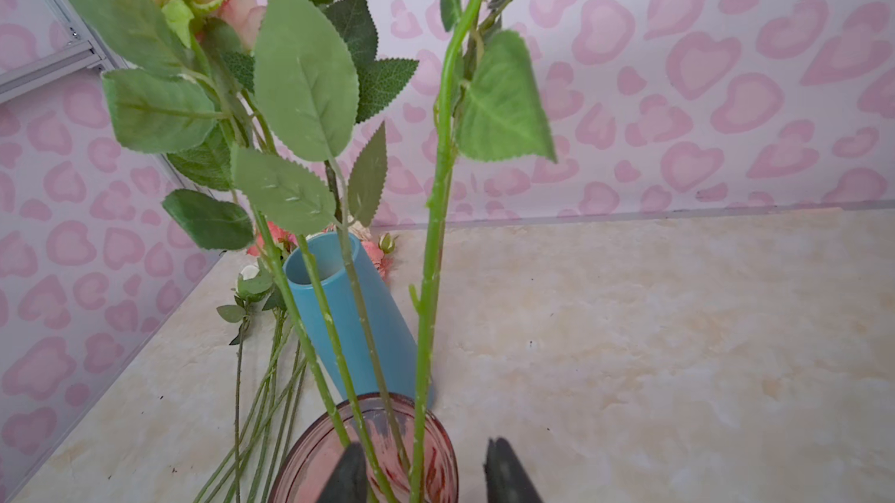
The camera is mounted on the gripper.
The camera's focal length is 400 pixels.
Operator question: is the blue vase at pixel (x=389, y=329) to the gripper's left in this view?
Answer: Yes.
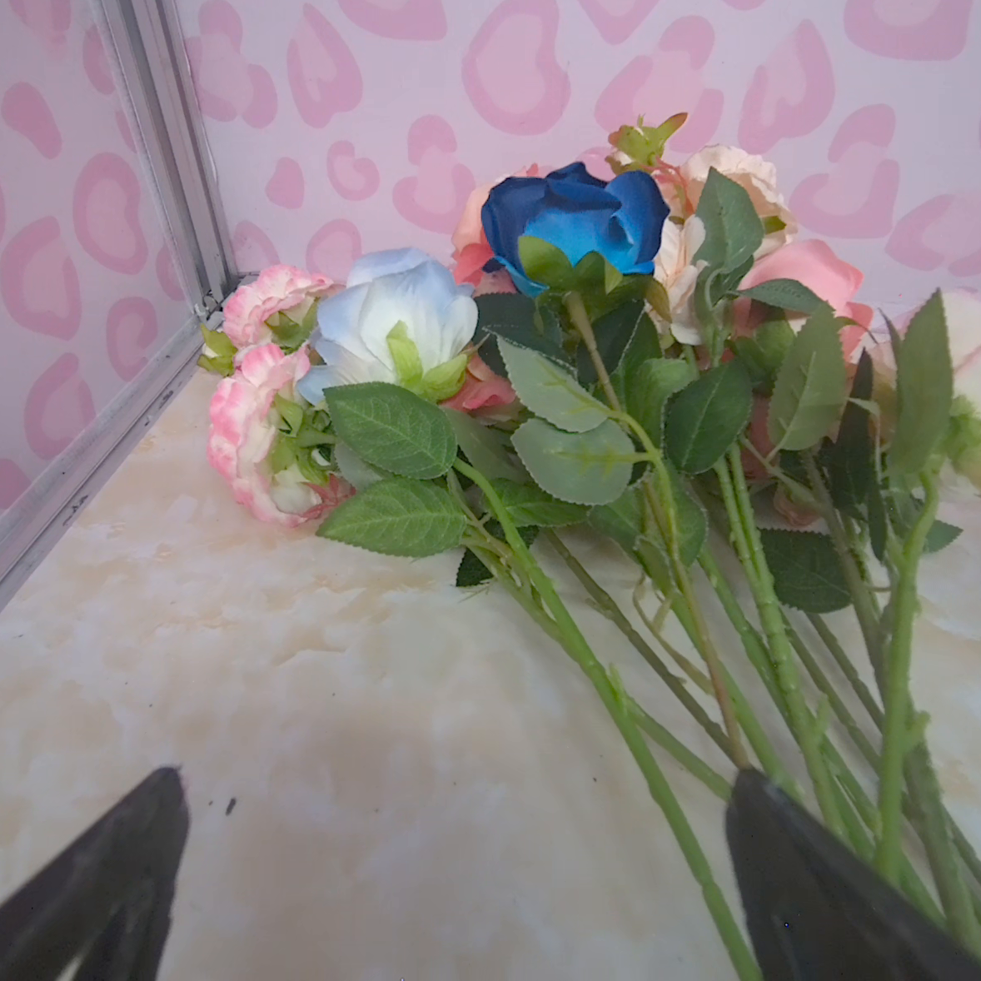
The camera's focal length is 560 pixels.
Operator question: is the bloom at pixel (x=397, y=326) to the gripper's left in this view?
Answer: Yes.
